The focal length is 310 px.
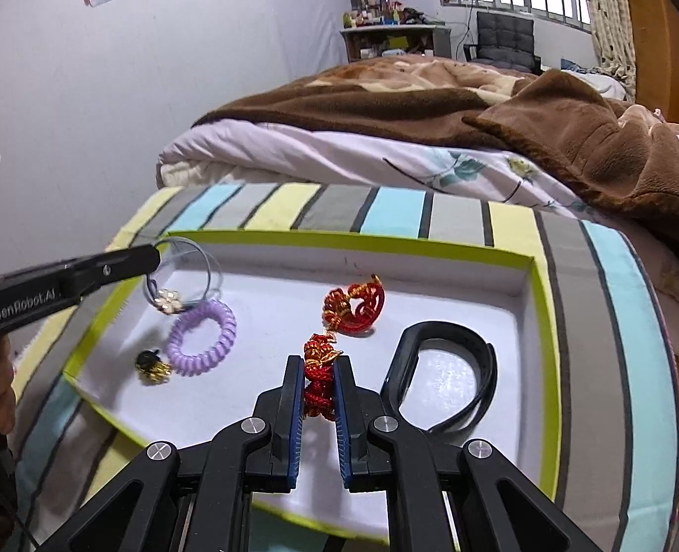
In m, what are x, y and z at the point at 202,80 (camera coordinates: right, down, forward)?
(-0.629, -0.945, 1.129)

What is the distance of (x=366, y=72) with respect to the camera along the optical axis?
79.4 cm

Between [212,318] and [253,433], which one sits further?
[212,318]

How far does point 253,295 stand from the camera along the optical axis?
206mm

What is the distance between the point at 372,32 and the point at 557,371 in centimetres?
259.8

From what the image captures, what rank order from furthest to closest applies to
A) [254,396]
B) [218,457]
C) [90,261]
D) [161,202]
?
[161,202] > [254,396] > [90,261] > [218,457]

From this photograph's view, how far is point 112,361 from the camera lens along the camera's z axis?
17.6cm

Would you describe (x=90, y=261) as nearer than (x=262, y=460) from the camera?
No

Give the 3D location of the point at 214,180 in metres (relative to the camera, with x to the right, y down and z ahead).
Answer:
(-0.256, -0.202, 0.576)

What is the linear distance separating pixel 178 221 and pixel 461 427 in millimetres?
319

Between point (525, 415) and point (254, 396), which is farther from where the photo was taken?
point (254, 396)

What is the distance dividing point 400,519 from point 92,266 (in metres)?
0.158

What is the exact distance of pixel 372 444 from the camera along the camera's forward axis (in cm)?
7.0

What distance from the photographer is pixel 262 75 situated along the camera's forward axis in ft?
4.636

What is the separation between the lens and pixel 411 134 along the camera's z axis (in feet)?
1.644

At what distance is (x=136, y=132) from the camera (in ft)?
3.181

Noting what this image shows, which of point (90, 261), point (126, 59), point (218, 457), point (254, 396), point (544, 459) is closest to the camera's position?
point (218, 457)

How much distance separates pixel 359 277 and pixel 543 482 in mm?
162

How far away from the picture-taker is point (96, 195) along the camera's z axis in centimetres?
91.5

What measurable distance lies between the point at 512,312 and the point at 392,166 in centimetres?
30.5

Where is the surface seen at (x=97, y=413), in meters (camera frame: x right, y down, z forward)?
(-0.170, 0.097, 0.149)

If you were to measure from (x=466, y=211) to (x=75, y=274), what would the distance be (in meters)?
0.271

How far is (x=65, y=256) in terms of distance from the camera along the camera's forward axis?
2.805ft
